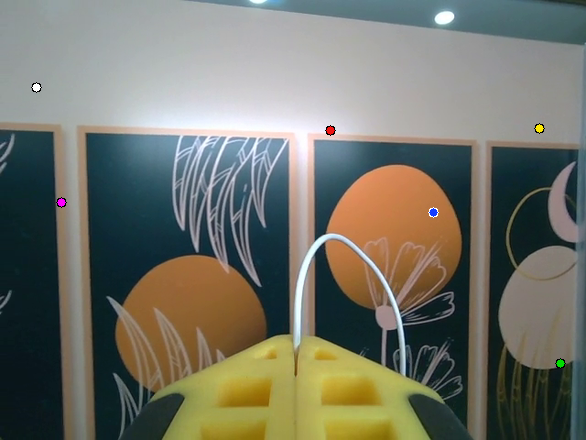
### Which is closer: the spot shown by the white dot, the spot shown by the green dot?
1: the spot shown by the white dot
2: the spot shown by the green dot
1

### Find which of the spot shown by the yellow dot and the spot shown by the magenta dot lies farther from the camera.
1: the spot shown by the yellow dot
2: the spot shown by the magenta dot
1

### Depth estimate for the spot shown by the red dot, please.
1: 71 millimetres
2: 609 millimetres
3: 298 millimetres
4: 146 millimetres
2

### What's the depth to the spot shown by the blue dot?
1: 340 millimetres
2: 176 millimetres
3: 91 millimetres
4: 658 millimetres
4

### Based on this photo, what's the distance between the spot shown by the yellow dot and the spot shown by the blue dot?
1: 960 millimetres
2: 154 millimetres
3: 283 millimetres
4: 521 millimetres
3

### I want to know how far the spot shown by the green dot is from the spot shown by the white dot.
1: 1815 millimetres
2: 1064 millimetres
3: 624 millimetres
2

